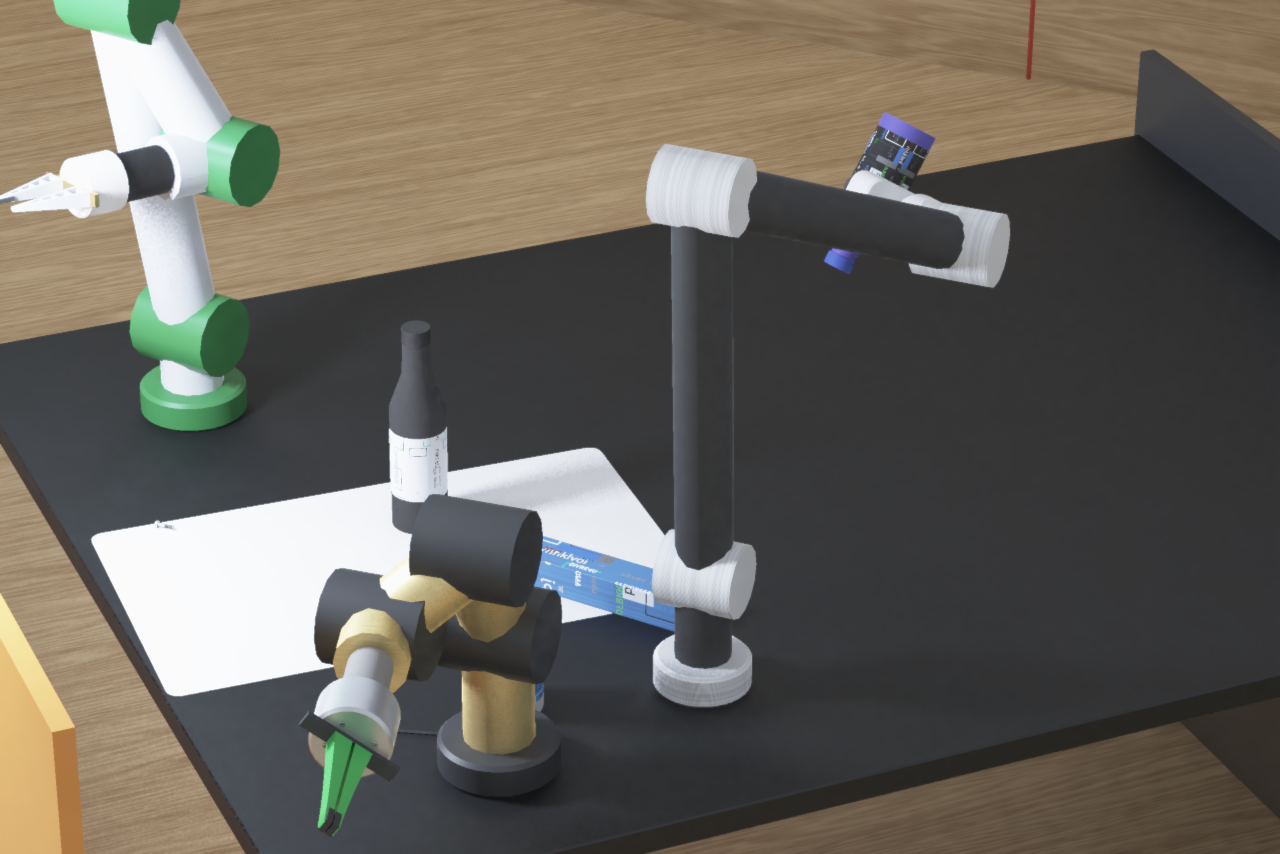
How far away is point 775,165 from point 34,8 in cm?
155.7

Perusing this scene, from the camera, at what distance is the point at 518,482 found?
413.2cm

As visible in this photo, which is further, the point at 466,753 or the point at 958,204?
the point at 958,204

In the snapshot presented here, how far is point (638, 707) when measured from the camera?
3743mm

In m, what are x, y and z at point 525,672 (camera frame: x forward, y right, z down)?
(3.540, -0.106, 0.227)

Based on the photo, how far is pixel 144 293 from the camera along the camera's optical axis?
4.213 metres

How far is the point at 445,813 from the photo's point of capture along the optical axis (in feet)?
11.747

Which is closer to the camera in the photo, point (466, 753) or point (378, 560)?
point (466, 753)

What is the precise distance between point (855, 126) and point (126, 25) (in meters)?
3.080

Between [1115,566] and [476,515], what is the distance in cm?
84.1

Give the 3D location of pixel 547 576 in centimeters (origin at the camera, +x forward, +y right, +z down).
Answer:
(392.0, -9.5, 15.3)

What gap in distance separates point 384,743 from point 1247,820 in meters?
1.917

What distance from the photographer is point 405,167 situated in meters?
6.682

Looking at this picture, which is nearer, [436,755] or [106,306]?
[436,755]

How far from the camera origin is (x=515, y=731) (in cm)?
359.9

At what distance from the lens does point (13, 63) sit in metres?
7.071

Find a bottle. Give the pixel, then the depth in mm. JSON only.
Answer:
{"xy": [416, 430], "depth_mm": 3972}

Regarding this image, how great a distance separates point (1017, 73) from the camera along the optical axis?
703.9 cm
